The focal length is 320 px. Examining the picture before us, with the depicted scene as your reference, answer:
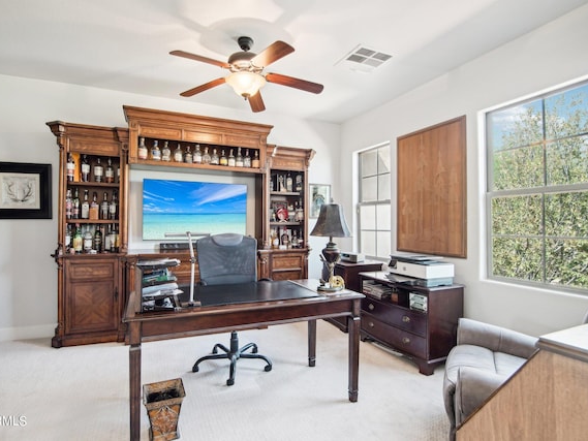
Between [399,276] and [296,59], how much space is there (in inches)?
90.8

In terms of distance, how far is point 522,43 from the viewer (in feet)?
8.83

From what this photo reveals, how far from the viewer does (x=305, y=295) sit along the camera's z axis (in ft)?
7.29

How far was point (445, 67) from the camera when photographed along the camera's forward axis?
10.6 ft

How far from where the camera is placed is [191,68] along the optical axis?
319 cm

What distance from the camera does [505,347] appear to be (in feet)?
7.24

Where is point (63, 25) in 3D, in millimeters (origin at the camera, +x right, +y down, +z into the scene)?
(-1786, -1511, 2450)

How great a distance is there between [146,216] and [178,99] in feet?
4.96

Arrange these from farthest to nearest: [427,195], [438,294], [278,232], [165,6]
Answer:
1. [278,232]
2. [427,195]
3. [438,294]
4. [165,6]

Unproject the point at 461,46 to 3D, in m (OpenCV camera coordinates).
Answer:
(1.43, -1.49, 2.84)

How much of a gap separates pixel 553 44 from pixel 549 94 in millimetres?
355

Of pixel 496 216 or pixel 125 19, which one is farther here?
pixel 496 216

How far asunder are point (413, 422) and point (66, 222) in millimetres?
3585

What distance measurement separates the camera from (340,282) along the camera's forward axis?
241 centimetres

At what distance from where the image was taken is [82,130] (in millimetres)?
3327

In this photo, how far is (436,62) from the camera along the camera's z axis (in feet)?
10.2

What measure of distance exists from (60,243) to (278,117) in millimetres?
3084

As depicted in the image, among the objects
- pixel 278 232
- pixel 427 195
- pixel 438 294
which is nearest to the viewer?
pixel 438 294

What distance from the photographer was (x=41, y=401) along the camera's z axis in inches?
86.5

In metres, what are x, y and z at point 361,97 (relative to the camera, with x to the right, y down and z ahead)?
(0.82, -1.51, 4.01)

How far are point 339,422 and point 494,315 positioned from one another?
1.74m

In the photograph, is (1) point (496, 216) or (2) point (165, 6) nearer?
(2) point (165, 6)
